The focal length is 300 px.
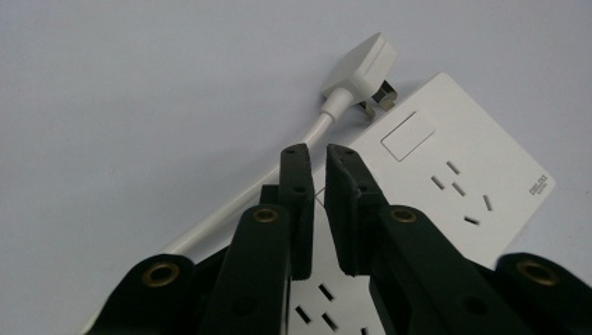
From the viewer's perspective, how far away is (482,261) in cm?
13.6

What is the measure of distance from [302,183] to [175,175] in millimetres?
94

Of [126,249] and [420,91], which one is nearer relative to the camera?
[126,249]

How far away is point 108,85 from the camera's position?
0.164m

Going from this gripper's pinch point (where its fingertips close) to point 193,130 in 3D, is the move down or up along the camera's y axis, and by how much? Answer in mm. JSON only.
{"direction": "up", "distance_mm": 22}

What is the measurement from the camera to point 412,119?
154mm

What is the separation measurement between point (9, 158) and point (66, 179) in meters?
0.029

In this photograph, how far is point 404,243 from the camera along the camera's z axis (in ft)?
0.211

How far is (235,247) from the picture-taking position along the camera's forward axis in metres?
0.064

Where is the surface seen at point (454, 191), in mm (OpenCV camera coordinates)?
(76, 12, 145)

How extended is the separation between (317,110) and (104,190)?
0.390 ft

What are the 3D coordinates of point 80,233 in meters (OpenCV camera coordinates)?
(-0.100, 0.031, 0.139)

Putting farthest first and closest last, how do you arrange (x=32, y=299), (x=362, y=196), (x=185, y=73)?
(x=185, y=73) > (x=32, y=299) > (x=362, y=196)

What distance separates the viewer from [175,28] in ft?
0.595

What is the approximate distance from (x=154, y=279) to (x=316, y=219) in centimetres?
7.0

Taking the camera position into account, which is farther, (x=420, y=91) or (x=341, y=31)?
(x=341, y=31)

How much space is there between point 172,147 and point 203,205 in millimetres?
36

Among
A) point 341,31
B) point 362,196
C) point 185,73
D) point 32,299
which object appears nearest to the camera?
point 362,196

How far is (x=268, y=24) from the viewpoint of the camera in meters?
0.192

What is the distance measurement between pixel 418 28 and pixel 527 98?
3.43 inches

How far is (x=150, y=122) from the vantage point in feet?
0.528

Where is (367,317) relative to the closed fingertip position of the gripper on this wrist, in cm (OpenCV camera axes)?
(1.9, 5.8, 1.0)

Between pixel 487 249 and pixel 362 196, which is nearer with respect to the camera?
pixel 362 196

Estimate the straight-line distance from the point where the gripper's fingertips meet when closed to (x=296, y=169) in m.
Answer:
0.023

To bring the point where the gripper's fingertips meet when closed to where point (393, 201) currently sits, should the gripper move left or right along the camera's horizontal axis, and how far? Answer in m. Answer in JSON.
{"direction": "right", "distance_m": 0.035}

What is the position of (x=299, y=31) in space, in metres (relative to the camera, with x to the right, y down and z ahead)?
(0.002, -0.088, 0.194)

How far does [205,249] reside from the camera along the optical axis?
14.5 cm
